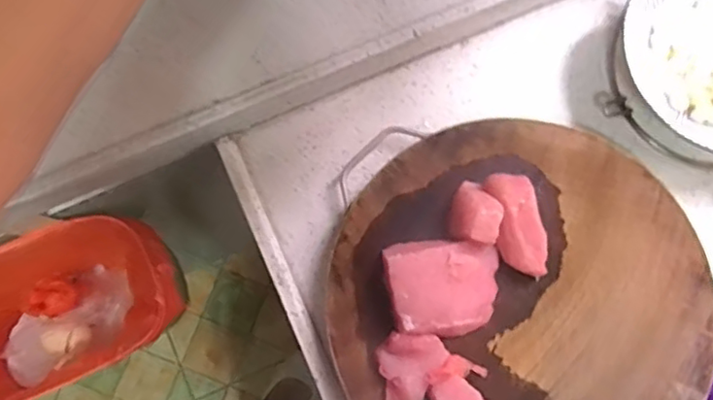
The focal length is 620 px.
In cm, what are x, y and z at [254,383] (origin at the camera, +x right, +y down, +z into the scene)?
(-20.6, 37.4, 126.4)

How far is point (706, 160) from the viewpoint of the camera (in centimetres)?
57.2

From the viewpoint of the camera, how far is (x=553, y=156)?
536 mm

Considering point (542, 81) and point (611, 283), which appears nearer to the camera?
point (611, 283)

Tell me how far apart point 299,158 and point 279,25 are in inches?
4.78

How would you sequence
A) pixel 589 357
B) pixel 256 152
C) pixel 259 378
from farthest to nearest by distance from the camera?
pixel 259 378 → pixel 256 152 → pixel 589 357

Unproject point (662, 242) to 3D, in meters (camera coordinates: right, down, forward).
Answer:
(0.259, 0.036, 0.527)

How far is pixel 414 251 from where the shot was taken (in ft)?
1.621

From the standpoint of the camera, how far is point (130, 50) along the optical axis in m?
0.549

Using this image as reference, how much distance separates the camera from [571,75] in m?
0.591

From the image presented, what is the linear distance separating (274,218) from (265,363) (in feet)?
2.552

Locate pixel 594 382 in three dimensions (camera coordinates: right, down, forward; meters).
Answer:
(0.194, 0.148, 0.507)

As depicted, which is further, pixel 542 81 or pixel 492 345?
pixel 542 81

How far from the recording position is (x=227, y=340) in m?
1.289

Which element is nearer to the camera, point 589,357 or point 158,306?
point 589,357

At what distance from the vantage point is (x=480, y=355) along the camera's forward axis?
1.676 ft

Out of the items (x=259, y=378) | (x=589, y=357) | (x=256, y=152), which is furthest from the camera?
(x=259, y=378)

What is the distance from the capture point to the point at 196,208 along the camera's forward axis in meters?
1.281

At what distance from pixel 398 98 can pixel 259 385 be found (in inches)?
33.53

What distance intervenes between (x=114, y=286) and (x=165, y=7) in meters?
0.360

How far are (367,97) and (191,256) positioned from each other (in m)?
0.812

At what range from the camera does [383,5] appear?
0.559m

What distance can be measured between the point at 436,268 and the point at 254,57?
0.800ft
